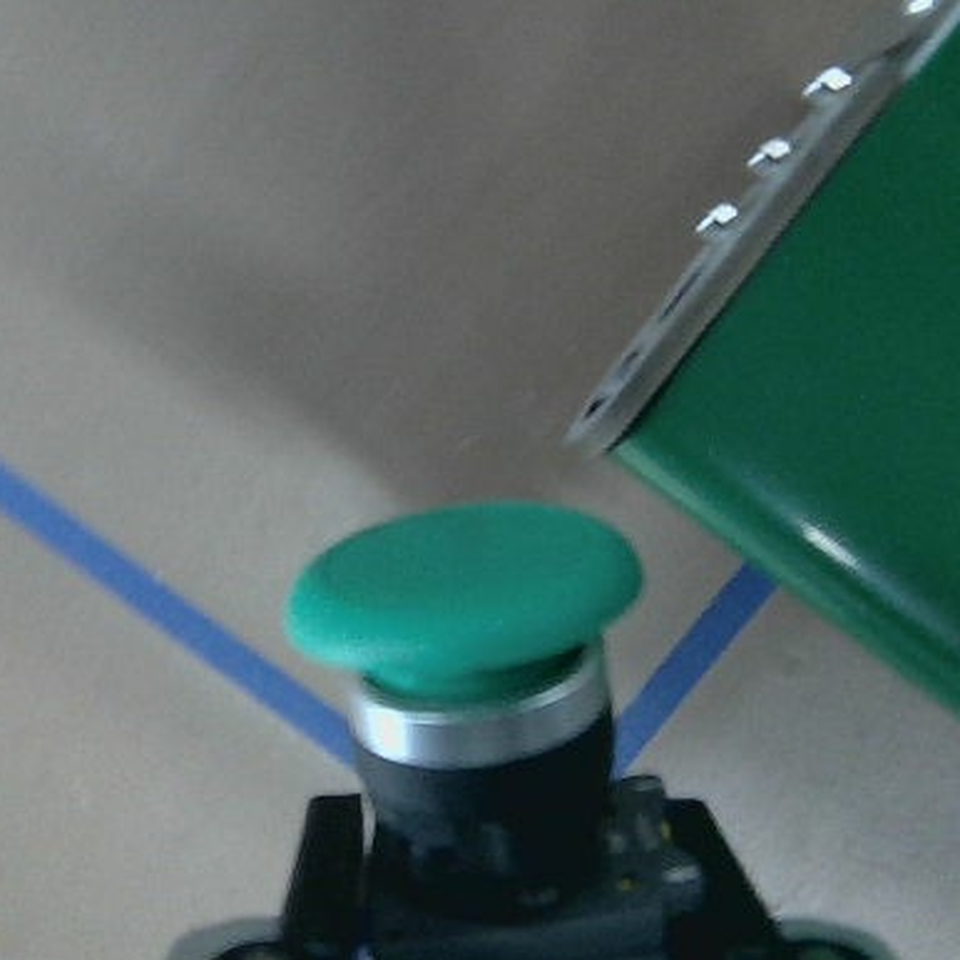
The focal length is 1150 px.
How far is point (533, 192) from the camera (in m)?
0.264
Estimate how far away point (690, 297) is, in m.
0.208
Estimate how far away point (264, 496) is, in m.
0.277
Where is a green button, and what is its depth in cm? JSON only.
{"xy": [463, 603], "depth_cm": 14.2}
